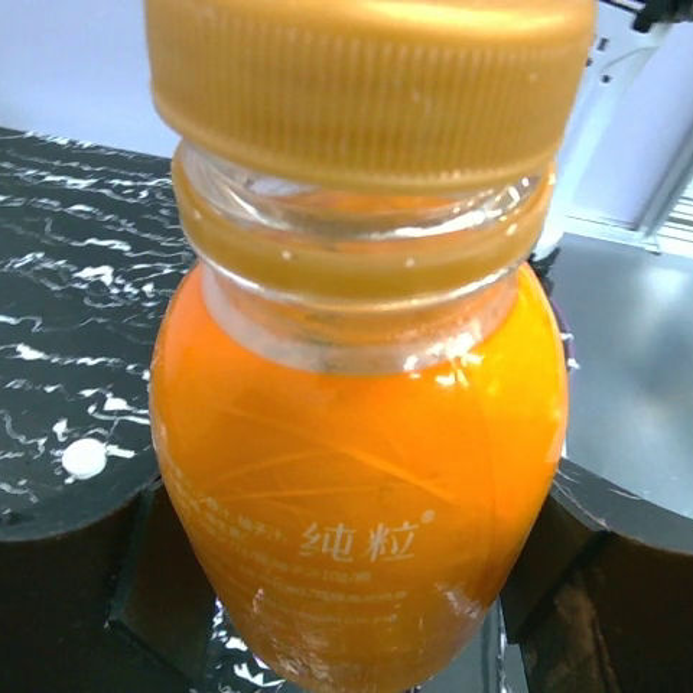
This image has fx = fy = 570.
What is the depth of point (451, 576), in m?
0.08
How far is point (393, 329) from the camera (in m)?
0.06
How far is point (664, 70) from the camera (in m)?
0.68
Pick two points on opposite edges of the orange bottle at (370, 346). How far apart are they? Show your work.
Physical size ≈ 5.8 cm
Edge pixels: (158, 346), (560, 346)
Apparent size = 560 - 158 = 402 px
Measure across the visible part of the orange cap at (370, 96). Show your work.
Physical size ≈ 4.1 cm
Edge pixels: (155, 96), (573, 96)
Apparent size = 573 - 155 = 418 px
